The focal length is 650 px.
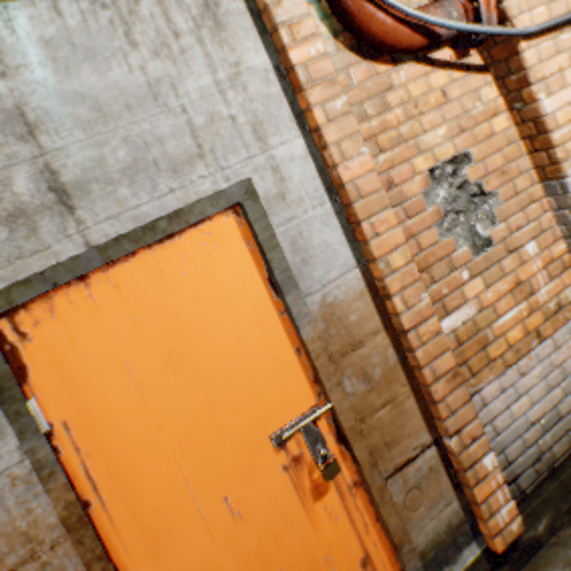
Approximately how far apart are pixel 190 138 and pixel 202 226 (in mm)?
378

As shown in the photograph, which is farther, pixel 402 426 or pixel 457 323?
pixel 457 323

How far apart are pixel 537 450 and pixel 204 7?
2.93 meters

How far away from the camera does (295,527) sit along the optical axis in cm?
295

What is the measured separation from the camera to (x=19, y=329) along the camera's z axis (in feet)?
8.03

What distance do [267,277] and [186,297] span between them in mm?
377

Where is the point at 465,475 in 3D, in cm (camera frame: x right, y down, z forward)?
(89, 92, 325)

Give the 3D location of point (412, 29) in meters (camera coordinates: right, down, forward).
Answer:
(0.63, -1.27, 3.05)

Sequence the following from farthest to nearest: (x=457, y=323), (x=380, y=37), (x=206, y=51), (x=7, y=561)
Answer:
(x=457, y=323) > (x=380, y=37) > (x=206, y=51) > (x=7, y=561)

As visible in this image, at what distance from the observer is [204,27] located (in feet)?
8.90

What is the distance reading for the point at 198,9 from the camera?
2.70m

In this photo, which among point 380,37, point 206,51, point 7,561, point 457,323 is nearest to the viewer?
point 7,561

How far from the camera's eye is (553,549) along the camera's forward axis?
138 inches

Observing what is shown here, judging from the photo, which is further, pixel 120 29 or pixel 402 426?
pixel 402 426

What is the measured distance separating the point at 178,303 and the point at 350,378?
0.89 metres

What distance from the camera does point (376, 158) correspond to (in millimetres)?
3197

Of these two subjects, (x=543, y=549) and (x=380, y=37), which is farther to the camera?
(x=543, y=549)

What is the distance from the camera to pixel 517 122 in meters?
3.58

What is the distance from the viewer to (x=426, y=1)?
3.33 meters

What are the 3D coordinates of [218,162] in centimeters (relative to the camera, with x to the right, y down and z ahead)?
(-28, -54, 275)

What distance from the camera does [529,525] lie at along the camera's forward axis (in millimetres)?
3513

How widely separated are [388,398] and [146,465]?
1.16 metres

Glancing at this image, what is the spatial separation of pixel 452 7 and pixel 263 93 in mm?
1167
